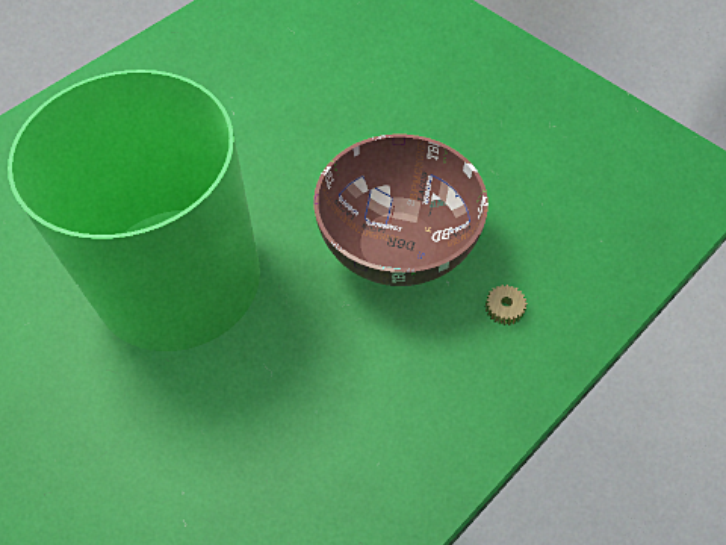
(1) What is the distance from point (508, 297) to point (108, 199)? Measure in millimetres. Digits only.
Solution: 295
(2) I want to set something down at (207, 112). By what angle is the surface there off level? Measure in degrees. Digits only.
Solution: 89
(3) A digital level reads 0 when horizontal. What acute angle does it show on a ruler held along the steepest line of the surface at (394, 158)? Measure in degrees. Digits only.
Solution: 72
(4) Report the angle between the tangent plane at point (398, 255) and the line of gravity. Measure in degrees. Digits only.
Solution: 90
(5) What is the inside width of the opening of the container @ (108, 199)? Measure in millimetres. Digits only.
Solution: 123
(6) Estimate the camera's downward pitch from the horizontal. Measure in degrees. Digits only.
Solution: 57
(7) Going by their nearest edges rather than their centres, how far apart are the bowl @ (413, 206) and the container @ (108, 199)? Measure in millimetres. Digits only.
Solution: 44
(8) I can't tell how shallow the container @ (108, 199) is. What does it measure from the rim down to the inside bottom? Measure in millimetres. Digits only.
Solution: 135
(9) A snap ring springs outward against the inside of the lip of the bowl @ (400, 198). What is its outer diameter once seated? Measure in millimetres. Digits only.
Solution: 114
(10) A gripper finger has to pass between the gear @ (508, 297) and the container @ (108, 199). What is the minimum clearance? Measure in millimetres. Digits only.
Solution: 166
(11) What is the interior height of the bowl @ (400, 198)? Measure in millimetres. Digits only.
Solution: 53
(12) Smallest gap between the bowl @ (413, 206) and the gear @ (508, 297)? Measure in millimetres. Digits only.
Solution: 32
